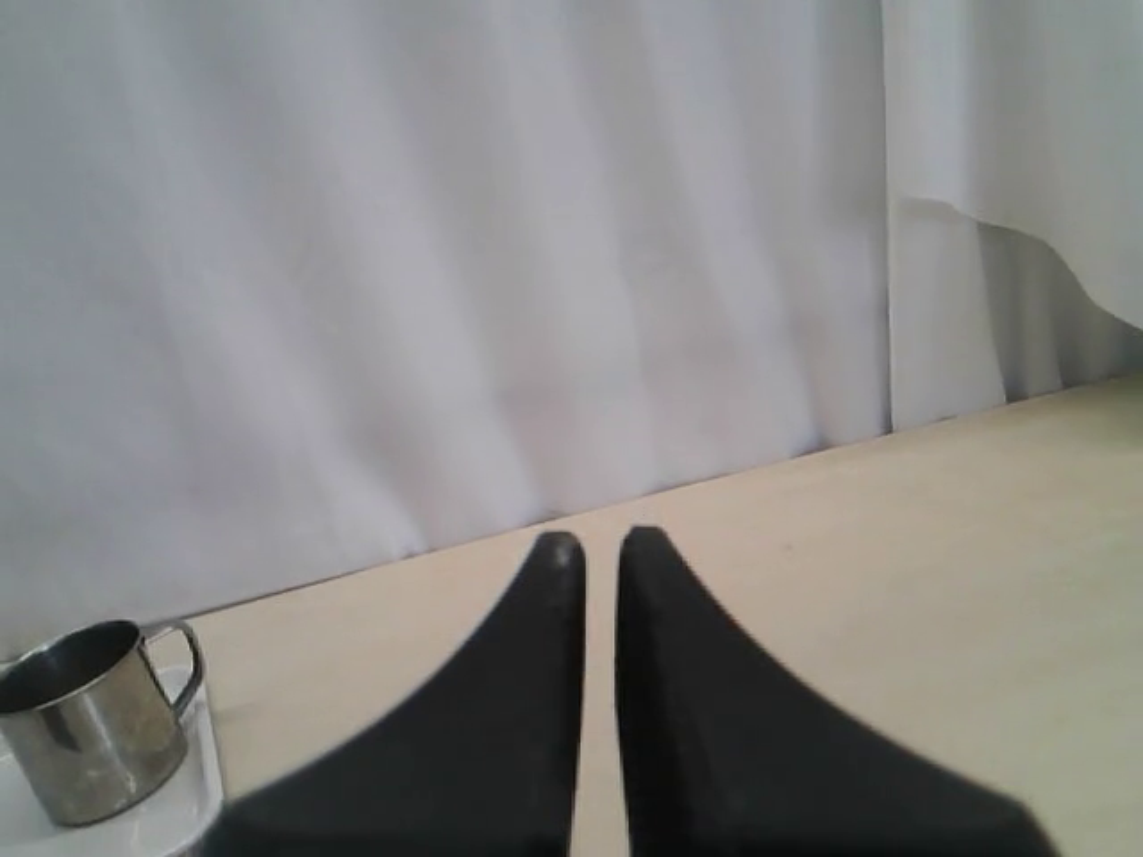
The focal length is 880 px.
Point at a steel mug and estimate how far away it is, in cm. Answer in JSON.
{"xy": [93, 732], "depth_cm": 49.4}
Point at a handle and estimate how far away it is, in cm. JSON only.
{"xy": [181, 704], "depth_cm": 56.7}
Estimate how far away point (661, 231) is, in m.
0.733
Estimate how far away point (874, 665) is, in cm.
49.8
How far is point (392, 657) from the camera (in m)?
0.622
